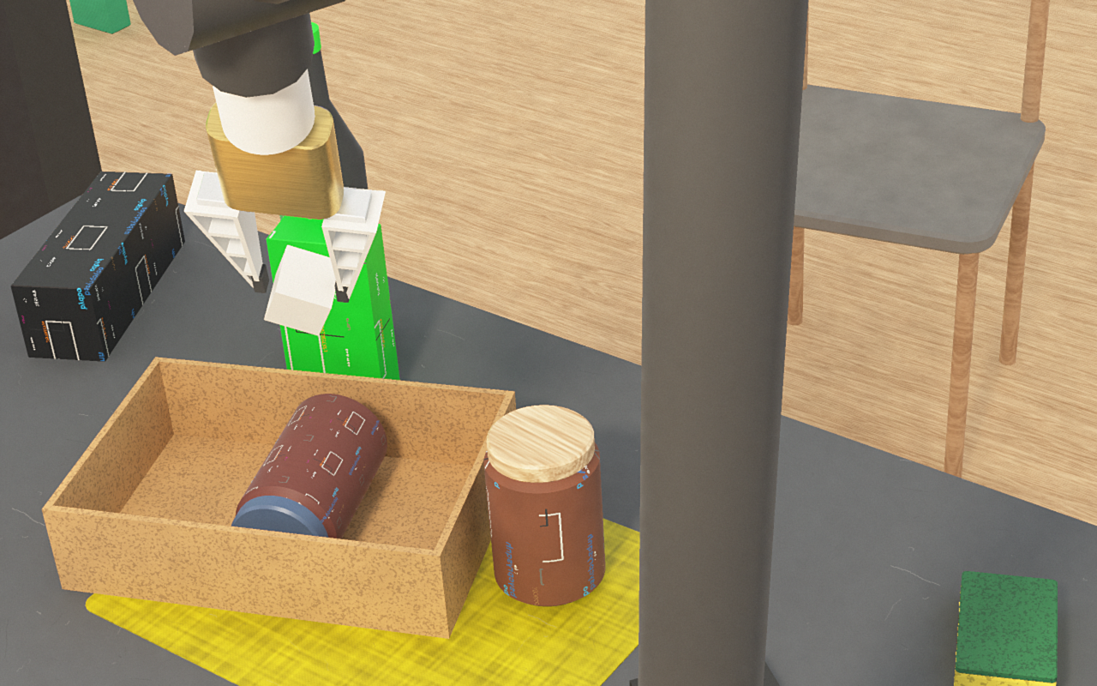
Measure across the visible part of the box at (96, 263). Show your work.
True span ~ 10.4 cm
Edge pixels: (51, 233), (148, 297)
Span in the image = sqrt((148 - 51)**2 + (297 - 233)**2) = 116 px
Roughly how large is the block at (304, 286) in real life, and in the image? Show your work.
True span ~ 4.6 cm
Edge pixels: (292, 328), (314, 253)
Span in the image = sqrt((314 - 292)**2 + (328 - 253)**2) = 78 px
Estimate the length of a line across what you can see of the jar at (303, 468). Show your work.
True span ~ 7.6 cm
Edge pixels: (270, 451), (361, 499)
Span in the image = sqrt((361 - 270)**2 + (499 - 451)**2) = 103 px
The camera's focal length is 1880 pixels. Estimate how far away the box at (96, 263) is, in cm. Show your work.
Distance from the camera = focal length * true span / span in the image = 1880 * 10.4 / 116 = 168.6 cm
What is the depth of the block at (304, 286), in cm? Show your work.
Distance from the camera = focal length * true span / span in the image = 1880 * 4.6 / 78 = 110.9 cm
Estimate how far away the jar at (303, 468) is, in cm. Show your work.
Distance from the camera = focal length * true span / span in the image = 1880 * 7.6 / 103 = 138.7 cm
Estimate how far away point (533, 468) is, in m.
1.279
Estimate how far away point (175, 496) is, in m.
1.479
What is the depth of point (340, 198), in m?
1.013
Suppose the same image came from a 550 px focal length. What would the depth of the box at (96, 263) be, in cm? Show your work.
Distance from the camera = focal length * true span / span in the image = 550 * 10.4 / 116 = 49.3 cm
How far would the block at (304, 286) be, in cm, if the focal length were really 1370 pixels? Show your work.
Distance from the camera = focal length * true span / span in the image = 1370 * 4.6 / 78 = 80.8 cm
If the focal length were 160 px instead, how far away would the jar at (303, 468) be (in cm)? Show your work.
Distance from the camera = focal length * true span / span in the image = 160 * 7.6 / 103 = 11.8 cm
